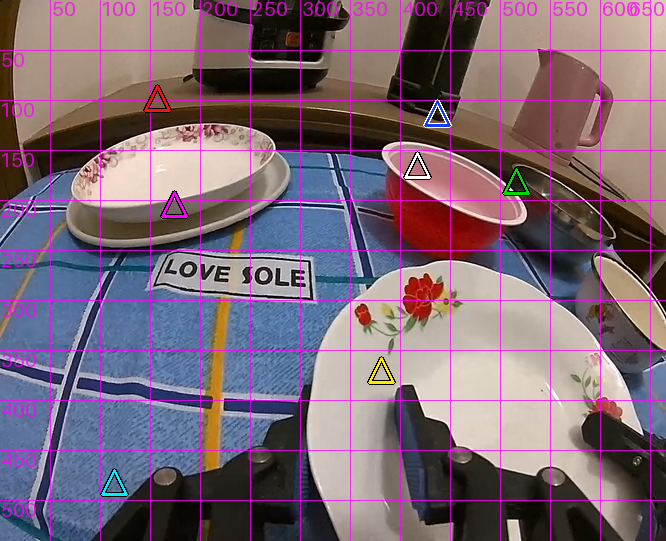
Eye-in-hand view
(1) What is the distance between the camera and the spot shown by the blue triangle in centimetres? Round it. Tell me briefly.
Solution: About 41 cm from the camera.
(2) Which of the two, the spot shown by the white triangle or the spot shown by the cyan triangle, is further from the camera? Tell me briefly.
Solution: The spot shown by the white triangle is more distant.
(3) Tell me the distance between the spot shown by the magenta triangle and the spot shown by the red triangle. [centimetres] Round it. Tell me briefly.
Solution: Approximately 33 cm.
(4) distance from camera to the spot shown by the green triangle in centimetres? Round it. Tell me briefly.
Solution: The depth is 25 cm.
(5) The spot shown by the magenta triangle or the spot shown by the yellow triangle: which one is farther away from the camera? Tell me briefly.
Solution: Farther: the spot shown by the magenta triangle
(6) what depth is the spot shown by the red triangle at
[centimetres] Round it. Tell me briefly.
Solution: Close to 36 cm.
